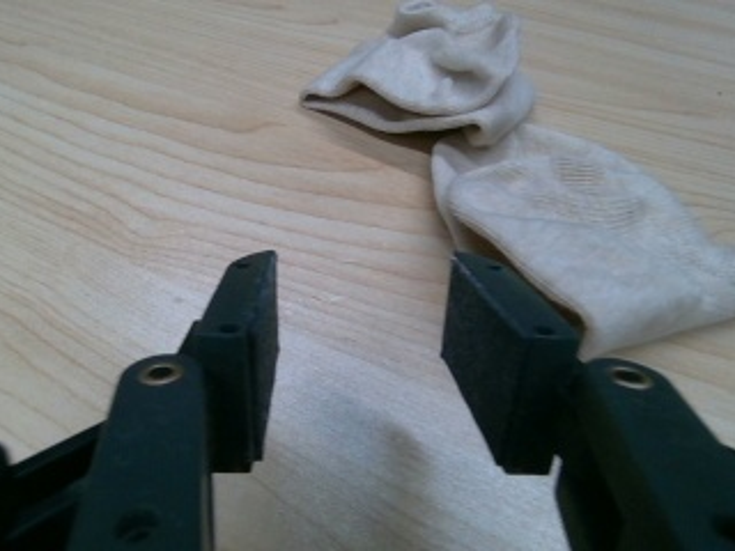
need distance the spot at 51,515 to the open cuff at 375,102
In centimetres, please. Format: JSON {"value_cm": 18}
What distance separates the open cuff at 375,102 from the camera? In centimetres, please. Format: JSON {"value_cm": 20}
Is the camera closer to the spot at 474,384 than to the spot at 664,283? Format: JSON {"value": true}
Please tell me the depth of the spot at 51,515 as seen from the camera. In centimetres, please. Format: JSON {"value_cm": 6}
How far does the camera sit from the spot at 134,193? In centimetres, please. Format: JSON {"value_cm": 16}
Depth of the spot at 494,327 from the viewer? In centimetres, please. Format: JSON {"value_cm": 8}
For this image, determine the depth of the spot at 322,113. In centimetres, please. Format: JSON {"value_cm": 21}
